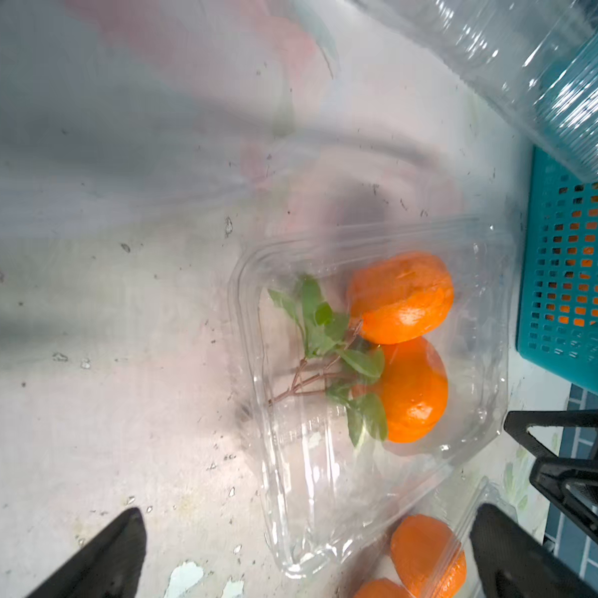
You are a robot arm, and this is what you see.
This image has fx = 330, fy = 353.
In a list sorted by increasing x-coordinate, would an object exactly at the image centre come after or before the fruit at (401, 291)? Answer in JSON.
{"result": "before"}

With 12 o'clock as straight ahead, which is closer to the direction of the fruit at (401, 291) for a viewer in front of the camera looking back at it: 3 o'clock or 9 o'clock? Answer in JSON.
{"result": "9 o'clock"}

